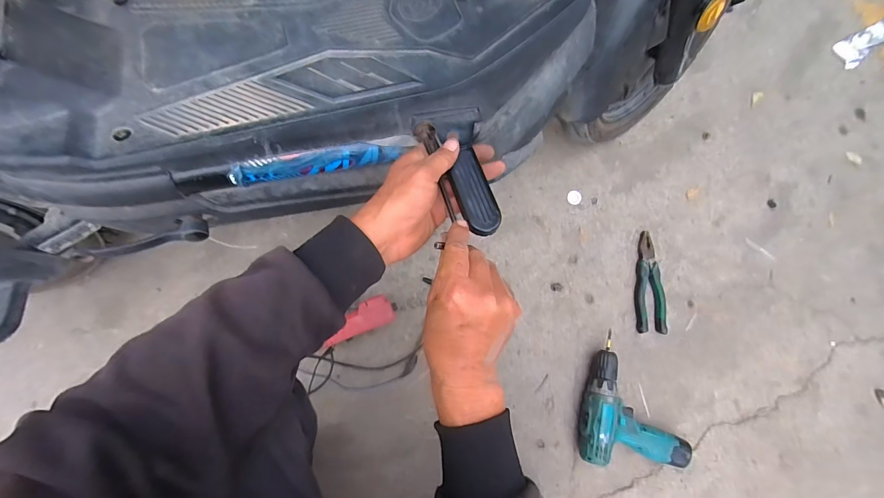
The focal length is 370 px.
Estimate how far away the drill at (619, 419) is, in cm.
65.7
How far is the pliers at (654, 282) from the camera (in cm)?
72.4
